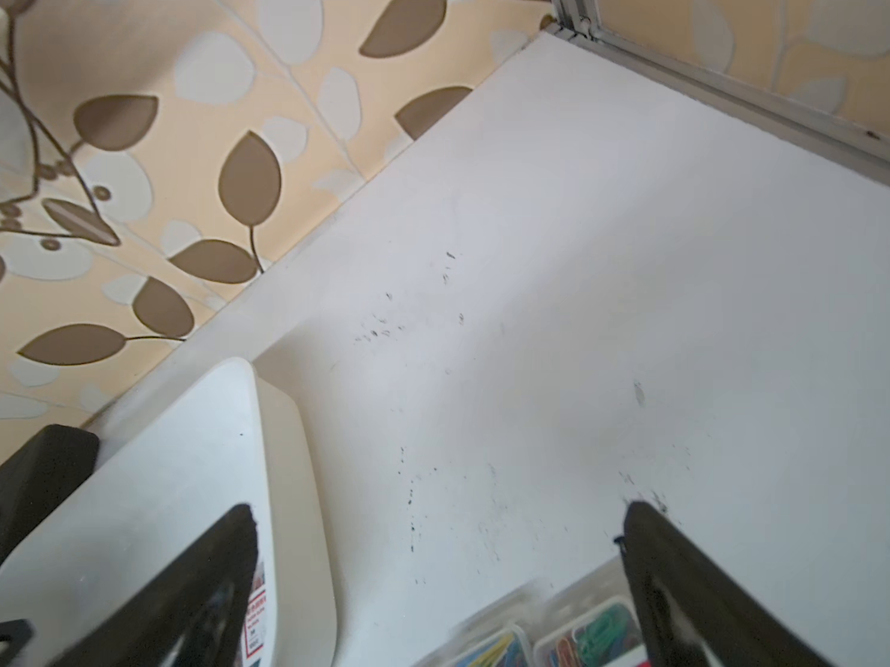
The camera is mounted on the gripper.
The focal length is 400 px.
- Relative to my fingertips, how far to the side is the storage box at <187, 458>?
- 23.3 centimetres left.
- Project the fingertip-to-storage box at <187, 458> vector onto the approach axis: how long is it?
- Approximately 20.9 centimetres.
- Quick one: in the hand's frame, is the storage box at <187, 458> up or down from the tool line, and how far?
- 20.2 centimetres down.
